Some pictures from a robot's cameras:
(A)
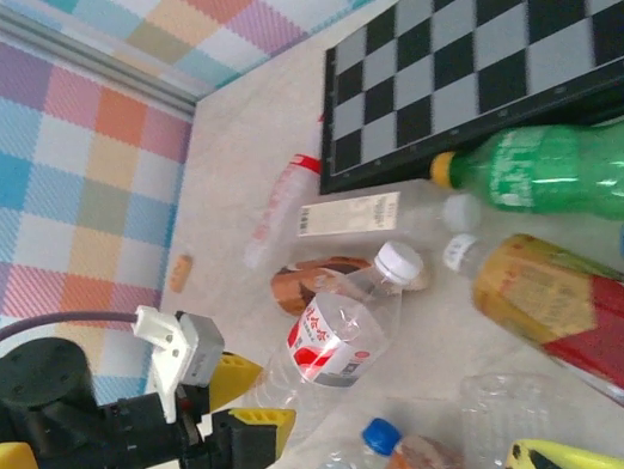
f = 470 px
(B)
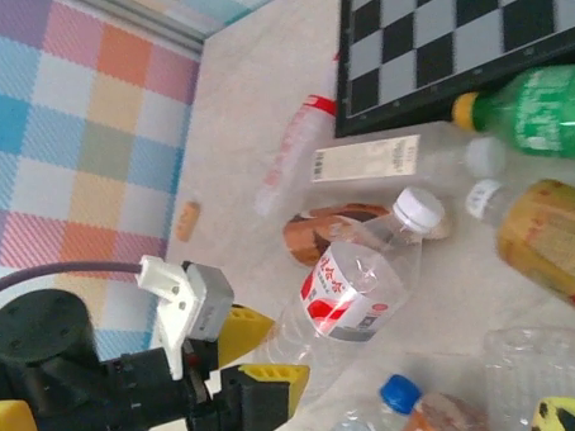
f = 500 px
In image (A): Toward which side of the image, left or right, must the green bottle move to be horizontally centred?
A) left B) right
A) left
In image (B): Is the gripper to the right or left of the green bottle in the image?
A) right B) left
B) left
